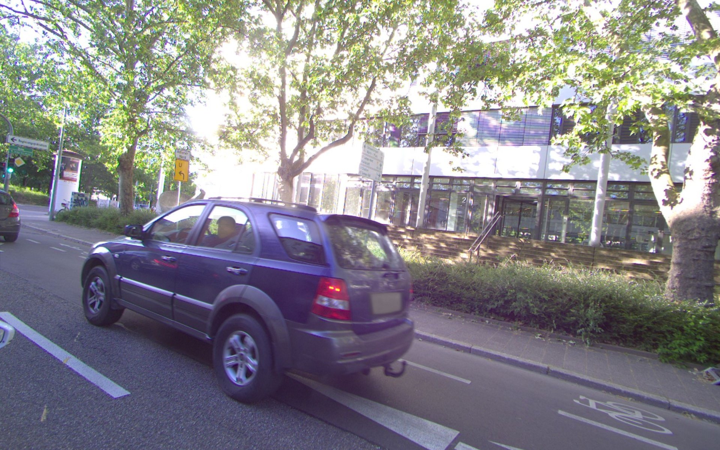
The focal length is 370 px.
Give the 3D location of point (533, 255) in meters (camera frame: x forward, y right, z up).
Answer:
(14.24, 6.60, -0.75)

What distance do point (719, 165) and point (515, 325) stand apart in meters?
4.44

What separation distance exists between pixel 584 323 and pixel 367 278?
19.0ft

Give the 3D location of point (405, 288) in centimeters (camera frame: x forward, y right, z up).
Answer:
(348, 42, -48)

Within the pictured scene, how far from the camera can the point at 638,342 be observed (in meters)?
6.61

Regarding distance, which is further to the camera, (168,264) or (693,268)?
(693,268)

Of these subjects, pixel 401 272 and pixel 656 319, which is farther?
pixel 656 319

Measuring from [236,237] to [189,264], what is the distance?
496 millimetres

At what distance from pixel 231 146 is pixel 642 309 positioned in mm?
11704

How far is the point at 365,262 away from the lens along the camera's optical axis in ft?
10.0

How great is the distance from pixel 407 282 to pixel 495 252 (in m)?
12.5

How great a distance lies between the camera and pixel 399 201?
32804 mm

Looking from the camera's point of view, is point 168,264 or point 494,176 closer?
point 168,264

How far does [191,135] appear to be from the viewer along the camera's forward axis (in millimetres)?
18278

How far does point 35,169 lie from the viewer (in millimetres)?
47310

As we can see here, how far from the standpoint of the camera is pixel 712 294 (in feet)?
21.5

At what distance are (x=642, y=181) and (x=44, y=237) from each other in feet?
82.7

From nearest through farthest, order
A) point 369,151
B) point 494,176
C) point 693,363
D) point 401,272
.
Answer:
point 401,272
point 693,363
point 369,151
point 494,176

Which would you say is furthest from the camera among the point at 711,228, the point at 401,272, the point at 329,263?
the point at 711,228

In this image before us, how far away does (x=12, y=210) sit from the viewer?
34.0 feet

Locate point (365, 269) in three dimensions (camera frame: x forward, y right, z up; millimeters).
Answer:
(3040, 28, -271)

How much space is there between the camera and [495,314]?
7992mm

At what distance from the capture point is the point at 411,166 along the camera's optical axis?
23063mm
